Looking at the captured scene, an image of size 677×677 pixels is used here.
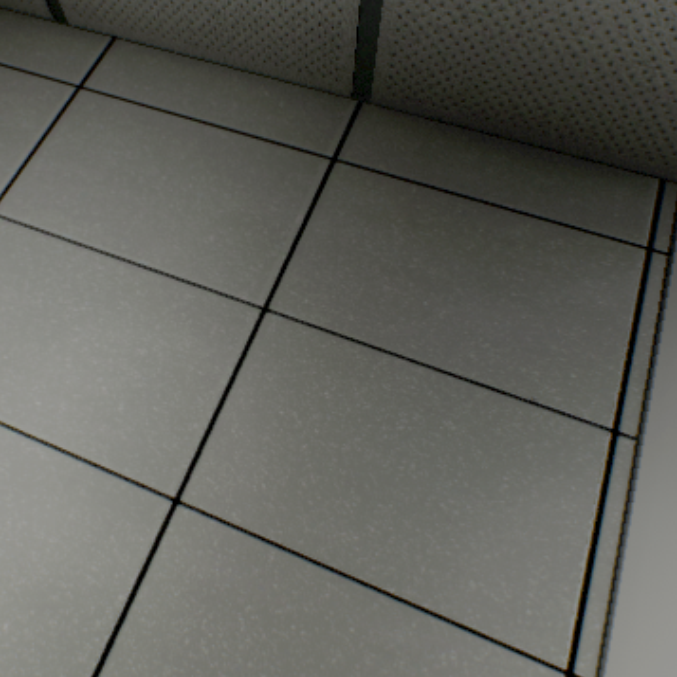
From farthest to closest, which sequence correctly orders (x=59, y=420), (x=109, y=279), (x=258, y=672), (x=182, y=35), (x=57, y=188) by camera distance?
1. (x=182, y=35)
2. (x=57, y=188)
3. (x=109, y=279)
4. (x=59, y=420)
5. (x=258, y=672)

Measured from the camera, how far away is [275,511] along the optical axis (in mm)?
1283

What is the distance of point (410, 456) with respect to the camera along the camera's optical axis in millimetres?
1346

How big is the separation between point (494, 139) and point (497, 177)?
0.13 meters

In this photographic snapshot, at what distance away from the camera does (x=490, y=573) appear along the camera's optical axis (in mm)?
1264

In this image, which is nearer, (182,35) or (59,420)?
(59,420)

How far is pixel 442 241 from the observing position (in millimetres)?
1562

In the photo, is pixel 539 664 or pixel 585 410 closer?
pixel 539 664

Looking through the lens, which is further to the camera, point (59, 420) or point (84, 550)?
point (59, 420)

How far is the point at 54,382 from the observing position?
4.47ft

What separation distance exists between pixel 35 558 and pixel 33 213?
0.88 metres

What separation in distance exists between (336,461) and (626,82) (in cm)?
106

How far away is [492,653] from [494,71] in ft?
4.18

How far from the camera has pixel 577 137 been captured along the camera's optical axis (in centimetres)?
161

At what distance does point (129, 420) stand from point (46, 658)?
1.60 feet

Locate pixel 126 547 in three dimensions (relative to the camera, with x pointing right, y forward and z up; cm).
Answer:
(-45, 123, -43)

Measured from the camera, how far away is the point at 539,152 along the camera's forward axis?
169cm

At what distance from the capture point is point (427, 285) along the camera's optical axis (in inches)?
59.5

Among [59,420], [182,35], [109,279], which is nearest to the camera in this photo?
[59,420]

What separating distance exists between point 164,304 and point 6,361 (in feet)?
1.31

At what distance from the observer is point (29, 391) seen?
135 cm

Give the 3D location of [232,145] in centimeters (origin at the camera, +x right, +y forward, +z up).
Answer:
(-30, 166, 55)

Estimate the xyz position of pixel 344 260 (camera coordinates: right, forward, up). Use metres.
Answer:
(0.01, 1.53, 0.20)
